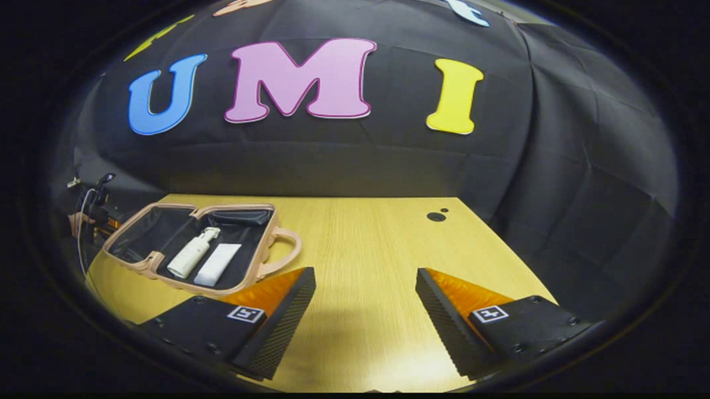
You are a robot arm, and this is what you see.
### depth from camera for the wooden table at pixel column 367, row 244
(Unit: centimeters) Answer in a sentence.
From the viewpoint of this photo, the wooden table at pixel column 367, row 244 is 42.6cm away.

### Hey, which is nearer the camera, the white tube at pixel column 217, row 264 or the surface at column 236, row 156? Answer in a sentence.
Of the white tube at pixel column 217, row 264 and the surface at column 236, row 156, nearest the camera position is the white tube at pixel column 217, row 264.

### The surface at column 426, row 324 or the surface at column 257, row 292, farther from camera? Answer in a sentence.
As for the surface at column 426, row 324 and the surface at column 257, row 292, the farther away is the surface at column 426, row 324.

